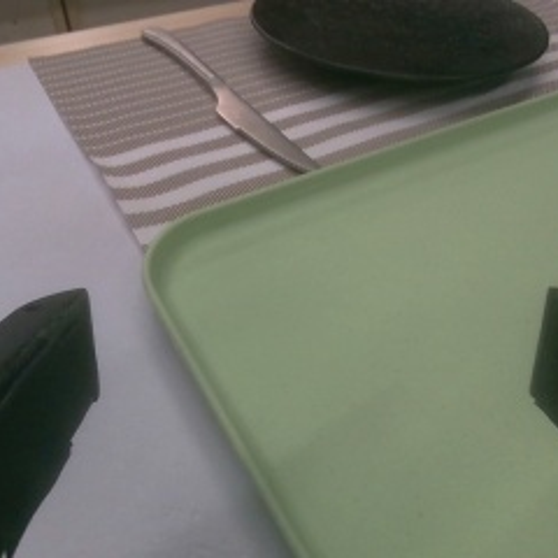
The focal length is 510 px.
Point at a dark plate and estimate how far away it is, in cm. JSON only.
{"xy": [396, 40], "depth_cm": 36.4}
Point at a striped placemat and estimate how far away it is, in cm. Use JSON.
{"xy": [177, 163], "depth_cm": 26.6}
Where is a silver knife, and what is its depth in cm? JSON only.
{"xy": [235, 110], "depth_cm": 30.2}
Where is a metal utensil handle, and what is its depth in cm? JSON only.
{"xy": [156, 36], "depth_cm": 37.4}
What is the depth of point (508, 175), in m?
0.262
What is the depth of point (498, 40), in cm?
36.0
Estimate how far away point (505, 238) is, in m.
0.229
